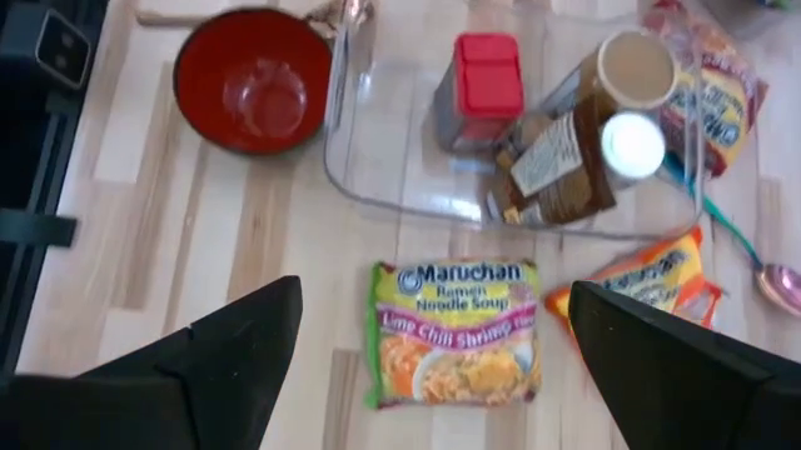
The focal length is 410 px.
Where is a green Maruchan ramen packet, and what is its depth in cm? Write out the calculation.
Pixel: (458, 331)
Endpoints: (367, 335), (533, 331)
Apparent size = √((533 - 367)² + (335 - 331)²) = 166 px
True size ≈ 12.7 cm
Depth = focal length × true size / apparent size = 410 × 12.7 / 166 = 31.4 cm
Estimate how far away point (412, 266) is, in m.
0.318
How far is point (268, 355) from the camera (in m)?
0.086
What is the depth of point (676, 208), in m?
0.387
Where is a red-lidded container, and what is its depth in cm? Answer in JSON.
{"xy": [487, 78], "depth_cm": 29.0}
